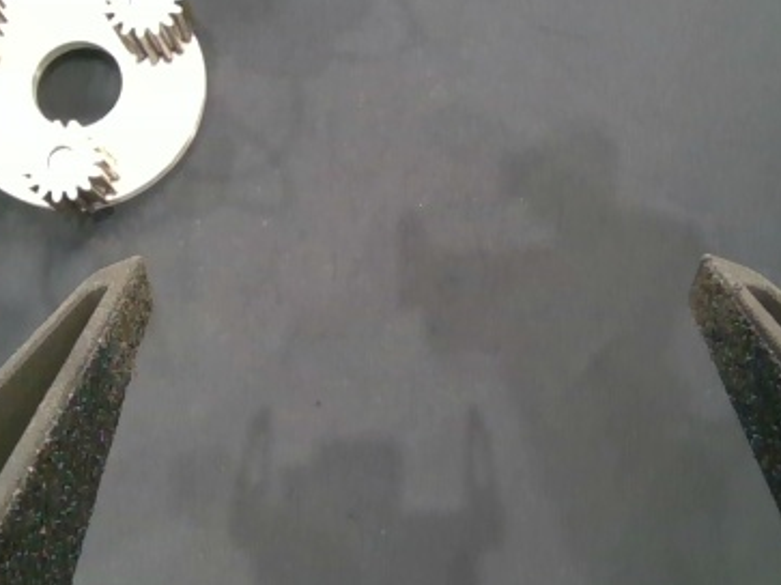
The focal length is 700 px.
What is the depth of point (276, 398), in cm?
35.7
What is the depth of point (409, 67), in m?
0.385
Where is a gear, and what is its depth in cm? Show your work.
Location: (147, 7)
Endpoints: (114, 25), (185, 1)
Span in the image = √((185 - 114)² + (25 - 1)²) = 75 px
Physical span ≈ 4.0 cm
Distance from the camera = focal length × physical span / span in the image = 700 × 4.0 / 75 = 37.3 cm
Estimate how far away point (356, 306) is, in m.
0.364
